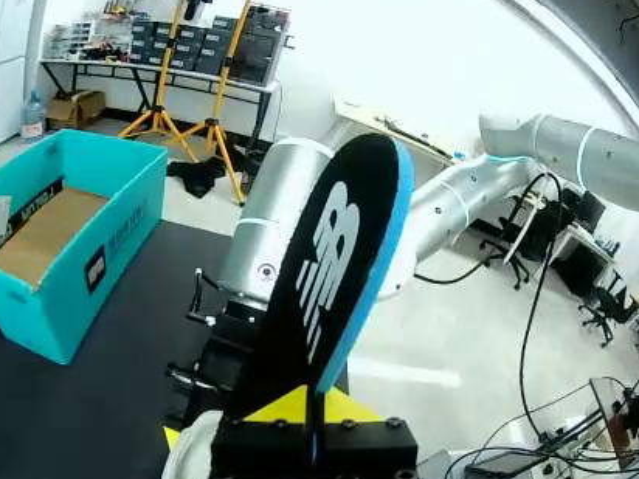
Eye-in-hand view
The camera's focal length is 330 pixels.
Along the viewing direction, how far away is point 214,264? Answer: 0.59 metres
Please report the distance between the lens and point 483,106. Answer: 2.72 metres
From the camera, how far is point 227,30? Answer: 2.13 metres
checking depth order, point 464,208 or point 531,276 nearer the camera? Answer: point 464,208
Distance of point 345,124 from the lens? Answer: 2.74 metres
Compute the depth of point 320,117 in camera coordinates. Answer: 2.90 metres
In the actual world, point 483,106 is how far from point 345,124? Answer: 1.40 metres
